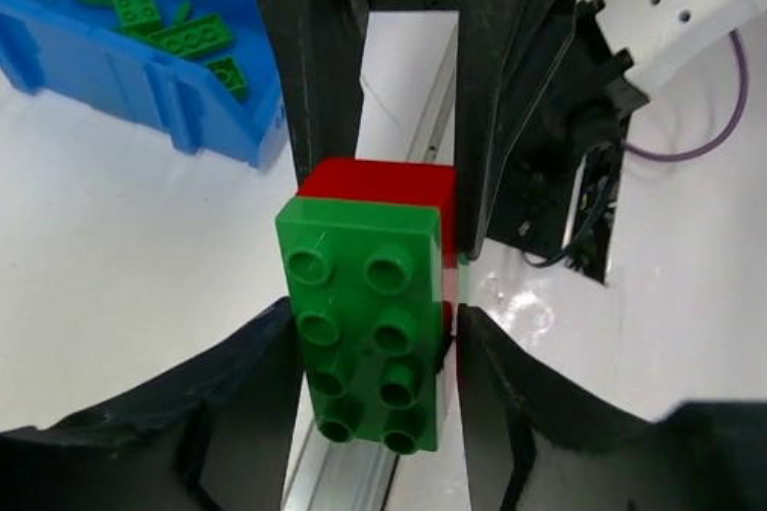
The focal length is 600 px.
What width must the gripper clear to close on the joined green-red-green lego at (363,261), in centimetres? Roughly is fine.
3
